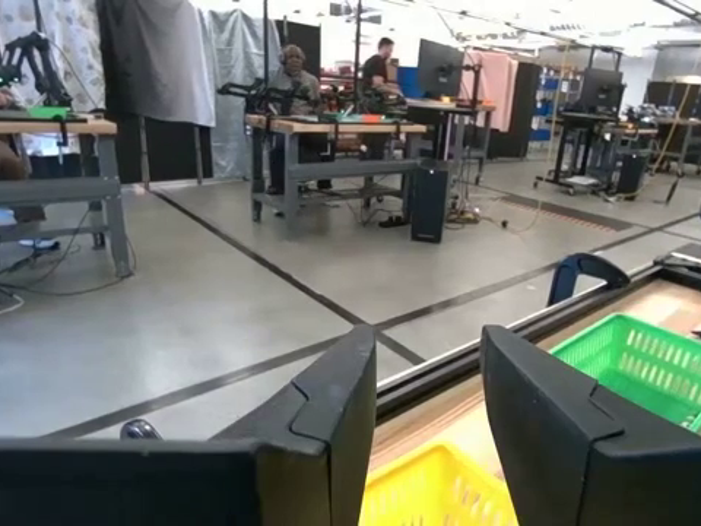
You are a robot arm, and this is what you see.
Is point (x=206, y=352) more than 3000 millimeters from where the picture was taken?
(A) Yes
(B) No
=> B
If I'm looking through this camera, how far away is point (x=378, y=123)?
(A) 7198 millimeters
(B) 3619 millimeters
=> B
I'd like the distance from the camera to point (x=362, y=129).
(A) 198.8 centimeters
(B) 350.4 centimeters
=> B
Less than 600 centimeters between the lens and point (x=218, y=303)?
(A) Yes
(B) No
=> A
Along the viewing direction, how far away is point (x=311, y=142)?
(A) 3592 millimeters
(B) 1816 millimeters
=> A
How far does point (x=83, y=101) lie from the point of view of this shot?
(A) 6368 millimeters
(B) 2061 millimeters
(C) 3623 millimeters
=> C
